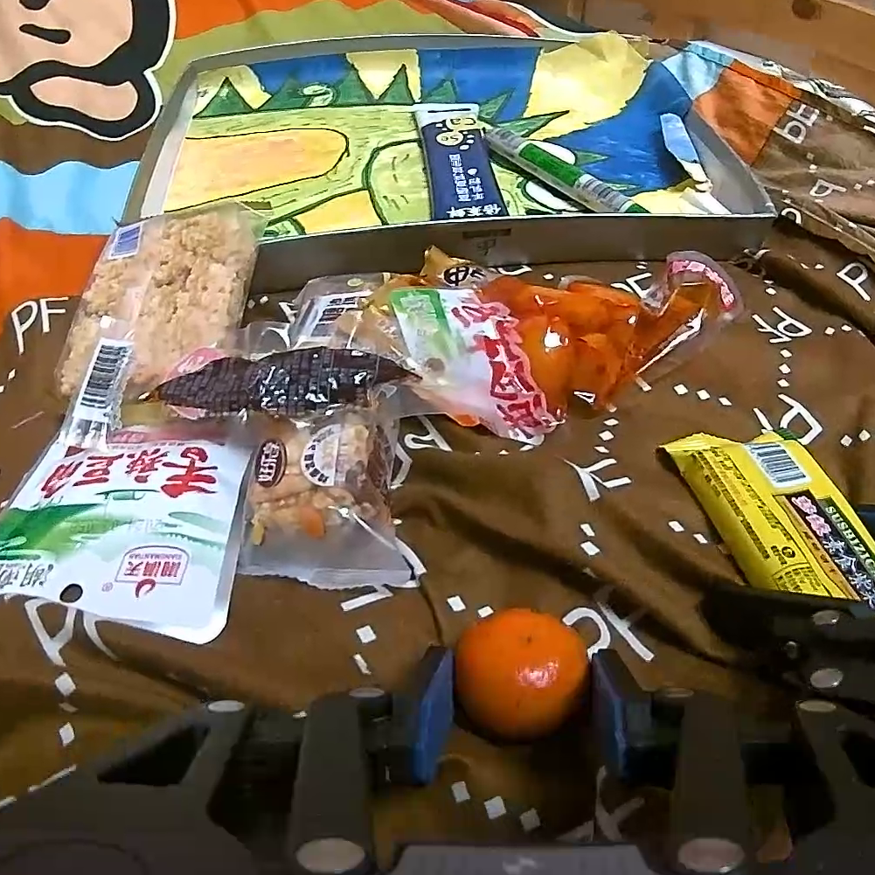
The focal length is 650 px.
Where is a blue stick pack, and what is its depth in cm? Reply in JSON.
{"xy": [459, 167], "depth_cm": 34.0}
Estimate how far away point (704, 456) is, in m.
0.21
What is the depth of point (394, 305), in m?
0.23
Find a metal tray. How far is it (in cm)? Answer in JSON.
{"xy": [517, 241], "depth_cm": 29.9}
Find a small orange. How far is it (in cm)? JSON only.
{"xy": [523, 671], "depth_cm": 14.1}
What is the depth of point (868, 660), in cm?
12.7
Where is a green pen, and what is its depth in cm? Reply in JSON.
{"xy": [569, 171], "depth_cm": 33.7}
